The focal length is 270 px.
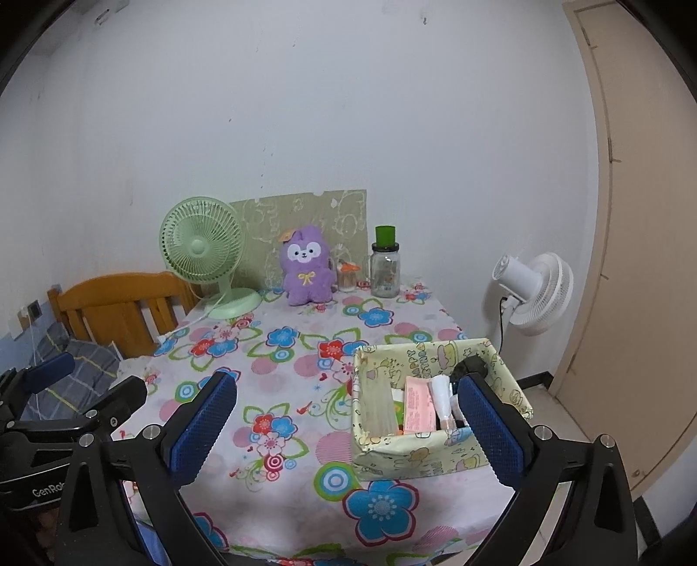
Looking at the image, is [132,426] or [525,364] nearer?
[132,426]

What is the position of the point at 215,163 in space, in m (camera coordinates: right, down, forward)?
(-0.392, -0.403, 0.662)

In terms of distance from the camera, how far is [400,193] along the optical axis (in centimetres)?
75.1

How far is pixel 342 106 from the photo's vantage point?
628 millimetres

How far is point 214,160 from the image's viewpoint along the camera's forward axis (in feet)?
2.16

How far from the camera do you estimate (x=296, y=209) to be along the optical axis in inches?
29.52

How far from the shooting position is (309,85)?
23.23 inches

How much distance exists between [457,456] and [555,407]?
4.508 feet

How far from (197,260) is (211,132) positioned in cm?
42.0

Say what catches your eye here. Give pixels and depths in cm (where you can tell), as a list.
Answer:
- white floor fan (538, 292): 68.5 cm
- beige door (632, 244)
- yellow-green patterned box (418, 453): 21.9 cm

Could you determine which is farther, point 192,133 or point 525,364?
point 525,364

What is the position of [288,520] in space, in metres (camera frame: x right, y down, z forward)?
(-0.065, 0.249, 0.219)

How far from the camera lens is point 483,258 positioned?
854 mm

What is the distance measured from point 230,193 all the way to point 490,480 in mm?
884

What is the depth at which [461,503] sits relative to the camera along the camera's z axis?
8.67 inches

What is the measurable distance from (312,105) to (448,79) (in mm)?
442

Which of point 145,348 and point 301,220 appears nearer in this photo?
point 301,220

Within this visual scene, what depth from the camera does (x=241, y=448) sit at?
0.31 m
